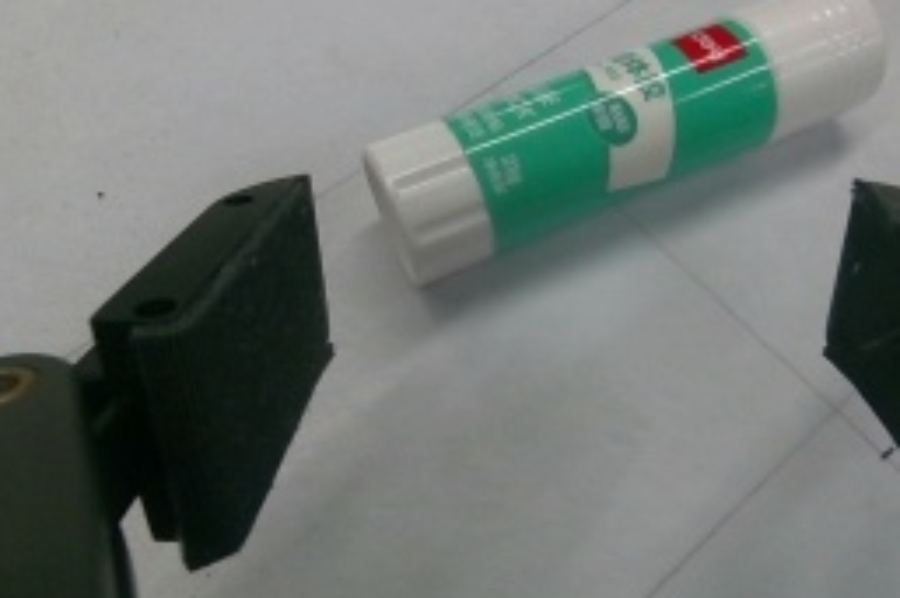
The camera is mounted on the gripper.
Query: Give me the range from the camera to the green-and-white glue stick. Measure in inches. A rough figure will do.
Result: I'd estimate 5 inches.
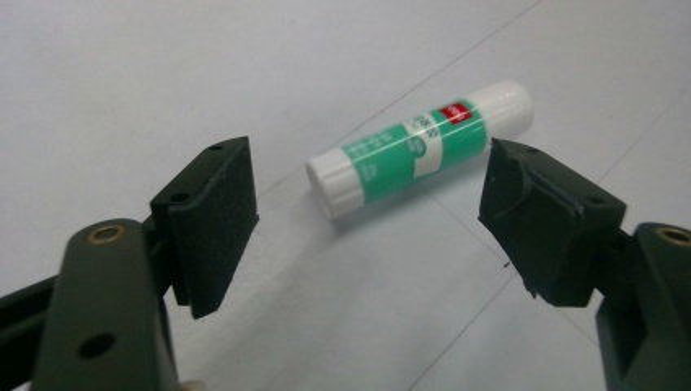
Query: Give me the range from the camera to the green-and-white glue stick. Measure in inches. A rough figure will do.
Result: I'd estimate 5 inches.
